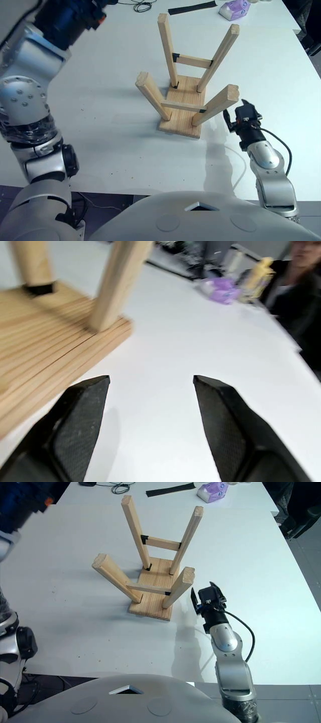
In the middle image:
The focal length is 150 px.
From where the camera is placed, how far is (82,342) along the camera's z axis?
0.539 ft

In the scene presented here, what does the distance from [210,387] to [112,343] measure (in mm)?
153

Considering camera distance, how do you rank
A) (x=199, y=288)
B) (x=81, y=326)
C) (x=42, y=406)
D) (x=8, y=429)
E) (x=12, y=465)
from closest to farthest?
(x=12, y=465) < (x=8, y=429) < (x=42, y=406) < (x=81, y=326) < (x=199, y=288)

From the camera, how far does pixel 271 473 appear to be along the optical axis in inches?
1.85

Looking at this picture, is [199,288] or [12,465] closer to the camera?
[12,465]

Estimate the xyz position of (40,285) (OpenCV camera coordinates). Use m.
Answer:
(-0.143, -0.103, 0.186)

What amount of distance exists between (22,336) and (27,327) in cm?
1.4

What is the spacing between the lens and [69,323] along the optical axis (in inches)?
6.93

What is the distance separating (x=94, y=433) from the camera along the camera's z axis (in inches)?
3.19

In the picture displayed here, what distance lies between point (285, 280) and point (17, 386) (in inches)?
48.00

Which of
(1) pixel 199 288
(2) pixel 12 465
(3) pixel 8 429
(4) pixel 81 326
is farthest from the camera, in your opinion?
(1) pixel 199 288

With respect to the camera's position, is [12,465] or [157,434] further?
[157,434]

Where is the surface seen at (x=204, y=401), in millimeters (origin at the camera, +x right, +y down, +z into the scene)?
(27, 18, 85)

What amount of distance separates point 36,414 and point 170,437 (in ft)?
0.393

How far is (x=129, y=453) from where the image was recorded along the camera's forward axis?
0.129 m

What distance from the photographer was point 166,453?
138 millimetres

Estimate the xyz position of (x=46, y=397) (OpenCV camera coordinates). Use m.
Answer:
(-0.097, 0.024, 0.134)

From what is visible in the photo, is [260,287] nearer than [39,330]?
No

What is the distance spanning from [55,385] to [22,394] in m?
0.028

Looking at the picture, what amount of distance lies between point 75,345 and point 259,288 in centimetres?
78.4

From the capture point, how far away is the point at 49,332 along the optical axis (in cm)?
15.6

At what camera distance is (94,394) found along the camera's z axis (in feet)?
0.257

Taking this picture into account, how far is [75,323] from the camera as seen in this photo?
18.1 cm
